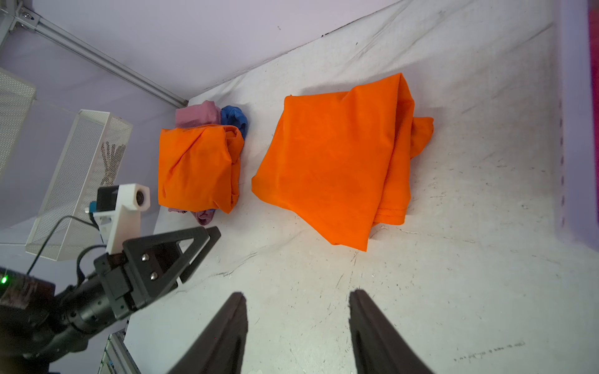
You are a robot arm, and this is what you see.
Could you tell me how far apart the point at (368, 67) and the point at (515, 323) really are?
~12.4 inches.

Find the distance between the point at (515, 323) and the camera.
~6.8 inches.

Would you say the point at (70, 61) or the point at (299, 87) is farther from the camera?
The point at (70, 61).

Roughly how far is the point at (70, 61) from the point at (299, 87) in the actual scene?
~24.8 inches.

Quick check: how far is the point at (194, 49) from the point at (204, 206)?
~13.8 inches.

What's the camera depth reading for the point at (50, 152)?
~20.6 inches.

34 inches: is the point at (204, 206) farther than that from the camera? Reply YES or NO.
NO.

